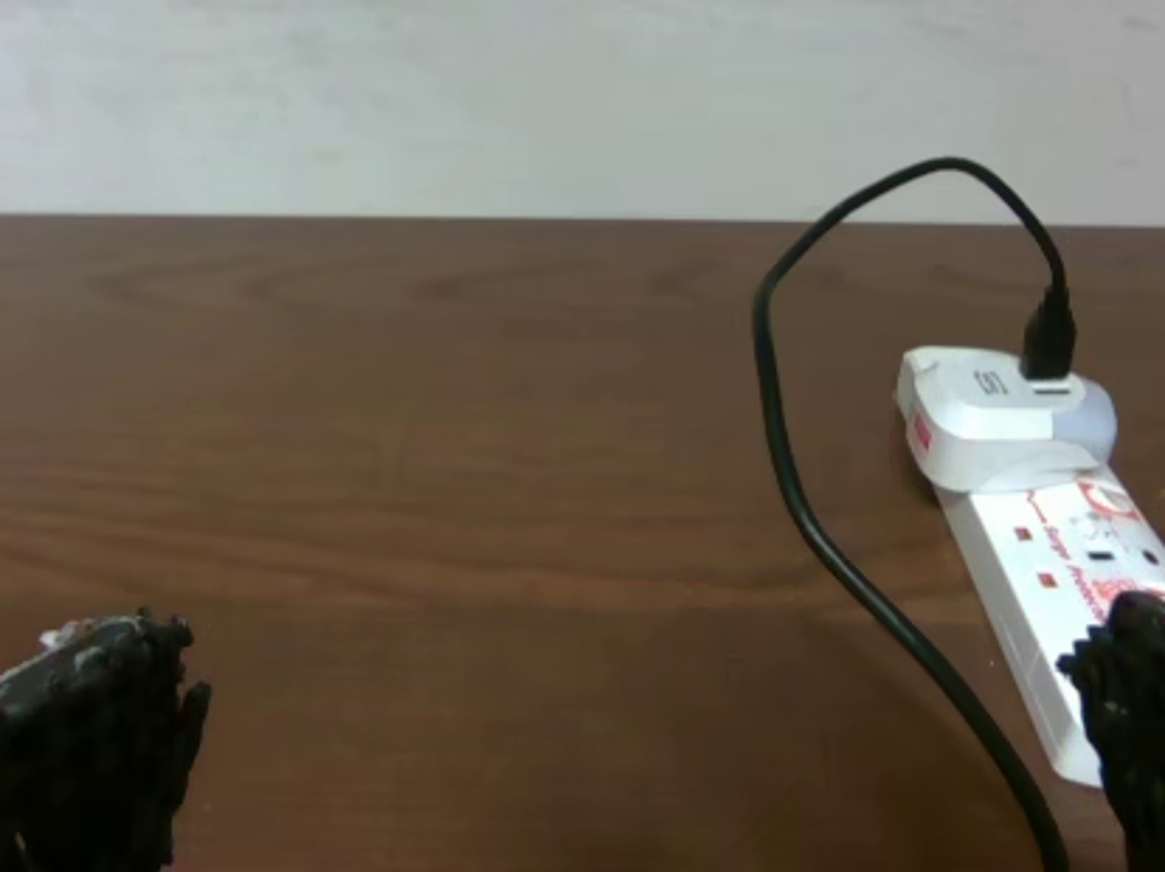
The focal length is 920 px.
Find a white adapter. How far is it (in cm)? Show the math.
Location: (1008, 437)
Edges: (975, 580), (1135, 509)
Apparent size = sqrt((1135 - 975)**2 + (580 - 509)**2) = 175 px
Real size ~ 6.5 cm
Depth = focal length * real size / apparent size = 920 * 6.5 / 175 = 34.2 cm
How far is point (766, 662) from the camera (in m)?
0.30
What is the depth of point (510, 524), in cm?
36.4
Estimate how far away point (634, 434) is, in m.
0.41
